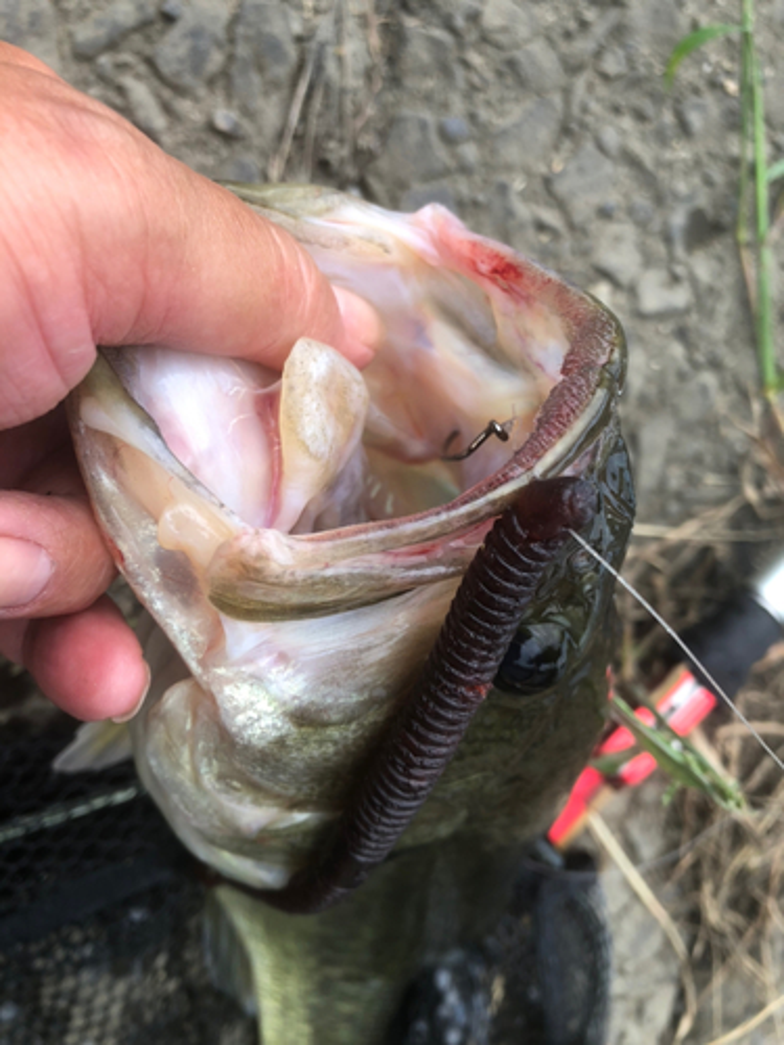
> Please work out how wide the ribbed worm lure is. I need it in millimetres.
12 mm.
